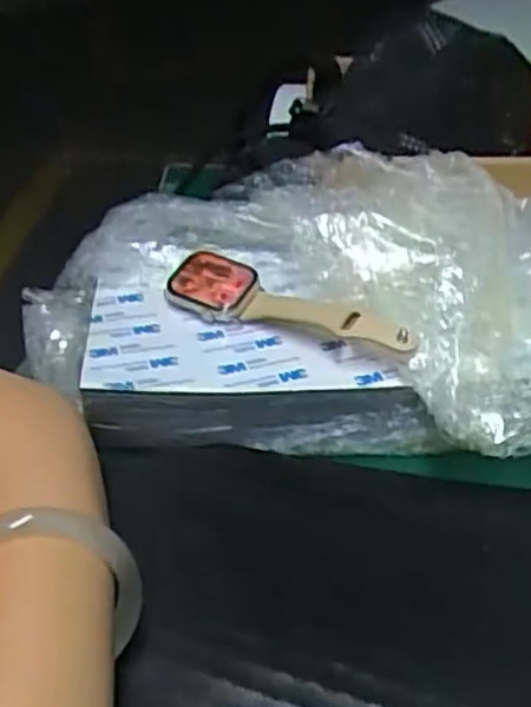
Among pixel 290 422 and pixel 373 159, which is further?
pixel 373 159

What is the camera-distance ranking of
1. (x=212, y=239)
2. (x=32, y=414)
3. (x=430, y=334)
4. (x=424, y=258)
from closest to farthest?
(x=32, y=414)
(x=430, y=334)
(x=424, y=258)
(x=212, y=239)

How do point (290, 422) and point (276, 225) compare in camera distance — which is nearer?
point (290, 422)

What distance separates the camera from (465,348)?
0.329m

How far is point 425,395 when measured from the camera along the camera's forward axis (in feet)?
1.073

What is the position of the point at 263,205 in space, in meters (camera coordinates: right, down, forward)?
(-0.001, -0.077, 0.399)

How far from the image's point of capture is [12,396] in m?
0.291

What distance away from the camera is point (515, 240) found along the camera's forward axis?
14.92 inches

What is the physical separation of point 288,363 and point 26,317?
0.470ft

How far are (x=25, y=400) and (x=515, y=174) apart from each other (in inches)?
11.25

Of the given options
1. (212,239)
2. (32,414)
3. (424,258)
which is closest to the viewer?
(32,414)

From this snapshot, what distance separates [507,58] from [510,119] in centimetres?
5.2

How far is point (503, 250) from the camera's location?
370 millimetres

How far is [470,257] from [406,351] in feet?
0.203

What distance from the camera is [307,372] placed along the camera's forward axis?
0.340 meters

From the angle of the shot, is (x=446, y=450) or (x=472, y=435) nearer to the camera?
(x=472, y=435)

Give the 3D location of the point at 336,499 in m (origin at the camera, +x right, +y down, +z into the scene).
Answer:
(0.032, 0.065, 0.330)

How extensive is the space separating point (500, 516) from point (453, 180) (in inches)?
7.07

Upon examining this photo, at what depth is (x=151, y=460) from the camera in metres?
0.341

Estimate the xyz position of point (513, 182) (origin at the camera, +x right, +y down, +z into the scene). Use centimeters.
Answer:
(13.7, -9.4, 41.6)

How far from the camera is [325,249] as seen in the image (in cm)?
38.3

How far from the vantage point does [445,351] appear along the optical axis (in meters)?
0.327

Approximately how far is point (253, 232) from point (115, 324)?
3.60 inches
